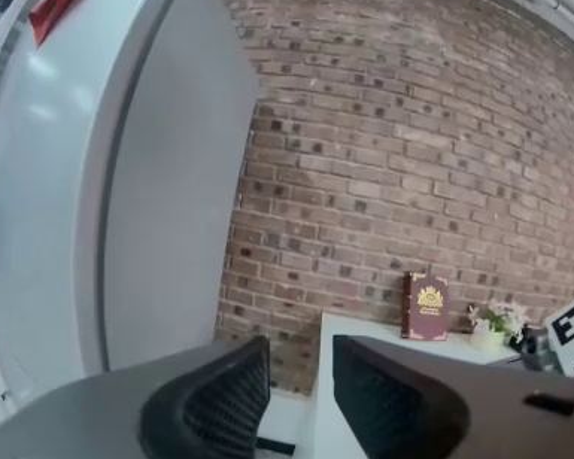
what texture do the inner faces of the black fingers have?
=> ridged, with fine parallel grooves
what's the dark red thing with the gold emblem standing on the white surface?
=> It looks like a hardcover book standing upright.
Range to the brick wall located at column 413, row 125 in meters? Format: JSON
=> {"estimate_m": 0.703}
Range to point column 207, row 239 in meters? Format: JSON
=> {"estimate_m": 0.602}
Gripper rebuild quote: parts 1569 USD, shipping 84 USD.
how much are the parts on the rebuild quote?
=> 1569 USD
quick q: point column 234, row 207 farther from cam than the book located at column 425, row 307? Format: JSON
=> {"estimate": true}
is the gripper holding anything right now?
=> no, nothing
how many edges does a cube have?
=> A cube has 12 edges.
